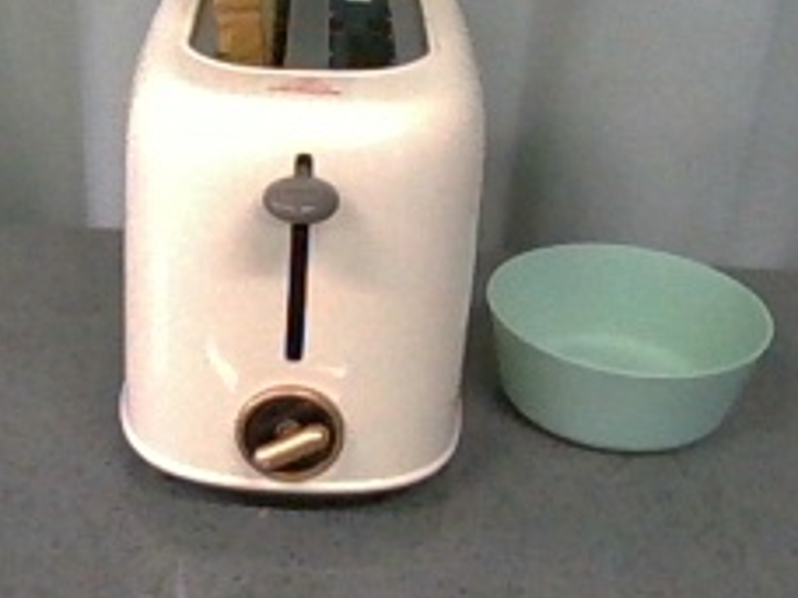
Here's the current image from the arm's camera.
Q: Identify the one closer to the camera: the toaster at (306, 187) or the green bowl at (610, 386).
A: The toaster
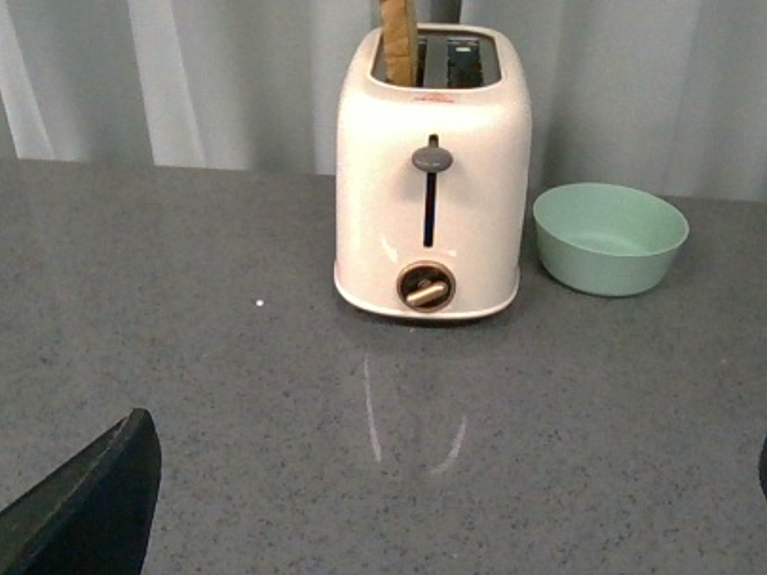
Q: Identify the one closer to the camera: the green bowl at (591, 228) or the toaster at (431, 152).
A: The toaster
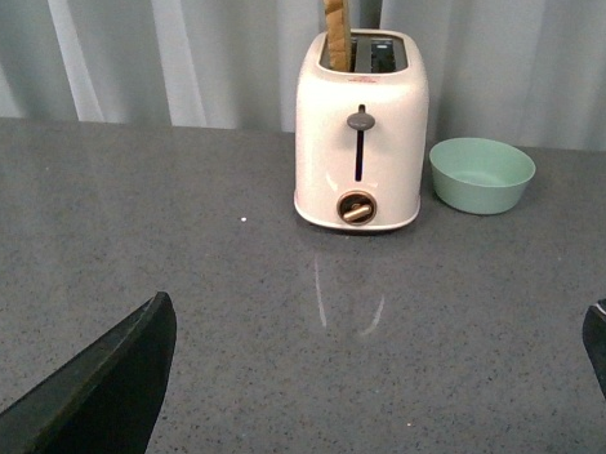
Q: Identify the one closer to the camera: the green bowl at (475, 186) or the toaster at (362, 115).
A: The toaster
